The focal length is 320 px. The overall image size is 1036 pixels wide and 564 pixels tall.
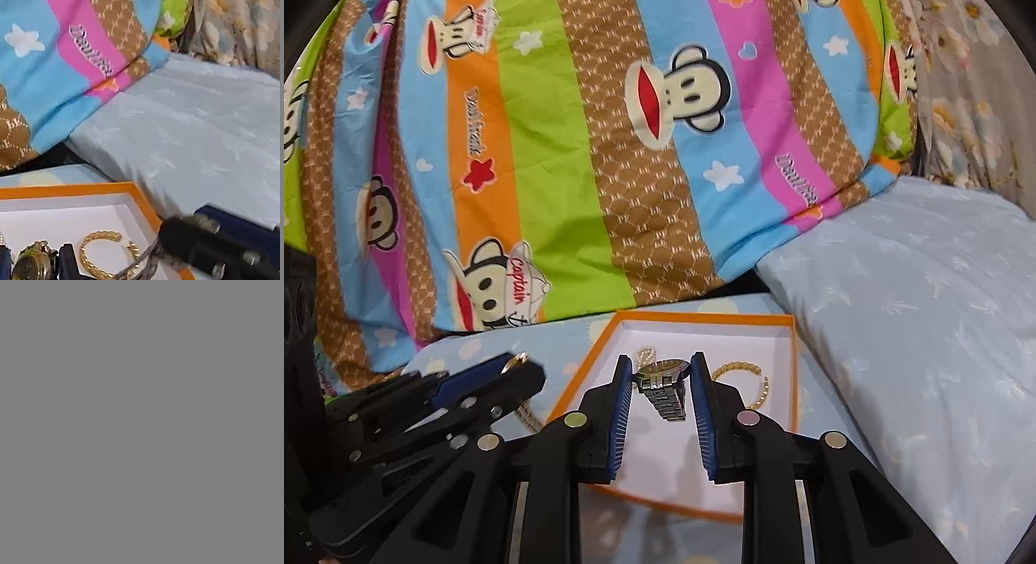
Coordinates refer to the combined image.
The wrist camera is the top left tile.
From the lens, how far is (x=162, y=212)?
34.9cm

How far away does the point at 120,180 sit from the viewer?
384mm

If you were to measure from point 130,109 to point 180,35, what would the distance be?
591 mm

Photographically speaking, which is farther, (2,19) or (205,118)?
(205,118)

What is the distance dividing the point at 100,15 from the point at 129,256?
1.557 feet

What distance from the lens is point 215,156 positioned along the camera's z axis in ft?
1.52

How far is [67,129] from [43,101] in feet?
0.16

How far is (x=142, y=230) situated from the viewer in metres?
0.33

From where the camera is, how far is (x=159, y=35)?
927 millimetres

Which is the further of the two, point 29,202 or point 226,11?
point 226,11

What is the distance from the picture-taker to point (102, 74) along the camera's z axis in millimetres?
527

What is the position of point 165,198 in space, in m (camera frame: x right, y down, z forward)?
(0.030, 0.063, 0.350)

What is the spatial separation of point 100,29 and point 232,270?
22.08 inches

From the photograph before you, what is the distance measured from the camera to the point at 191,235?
13.5cm

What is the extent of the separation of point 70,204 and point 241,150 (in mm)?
303

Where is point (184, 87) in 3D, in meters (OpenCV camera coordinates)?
(0.102, -0.115, 0.705)

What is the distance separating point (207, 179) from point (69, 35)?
33.9 centimetres

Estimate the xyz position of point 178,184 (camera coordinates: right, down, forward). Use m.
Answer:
(0.046, 0.050, 0.372)

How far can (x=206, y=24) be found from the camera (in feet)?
3.48

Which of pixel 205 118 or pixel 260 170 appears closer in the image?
pixel 260 170

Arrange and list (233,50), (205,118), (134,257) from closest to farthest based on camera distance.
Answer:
1. (134,257)
2. (205,118)
3. (233,50)

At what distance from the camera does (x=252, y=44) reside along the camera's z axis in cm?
103.5

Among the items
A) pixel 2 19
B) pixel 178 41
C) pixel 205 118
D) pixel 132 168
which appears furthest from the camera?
pixel 178 41
